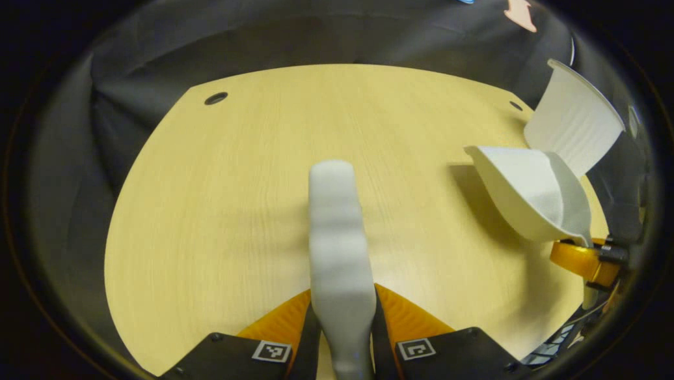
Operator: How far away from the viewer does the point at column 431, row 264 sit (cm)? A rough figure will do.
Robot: Around 21cm.
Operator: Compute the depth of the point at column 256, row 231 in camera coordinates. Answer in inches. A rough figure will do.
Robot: 9in.
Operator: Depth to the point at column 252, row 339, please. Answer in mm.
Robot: It's about 69mm away.
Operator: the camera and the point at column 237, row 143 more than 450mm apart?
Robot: Nope
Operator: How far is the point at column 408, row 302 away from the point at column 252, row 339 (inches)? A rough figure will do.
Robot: Roughly 4in in a straight line.
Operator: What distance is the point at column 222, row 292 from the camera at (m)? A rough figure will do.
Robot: That's 0.18m.
